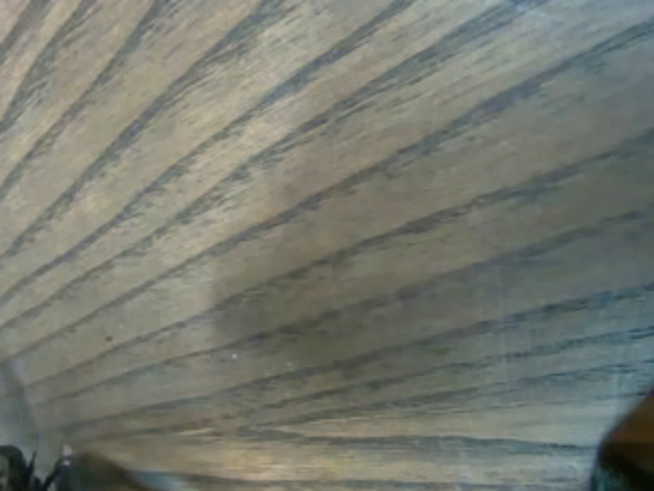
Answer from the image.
<question>In this picture, how far from the camera is point 396,129, in mm?</question>
<answer>88</answer>
<question>Depth-wise, which is further back, point 629,135 or point 35,292?</question>
<answer>point 35,292</answer>
<question>Does point 61,335 appear deeper in the image than point 544,200? (yes/no)</question>
<answer>yes</answer>
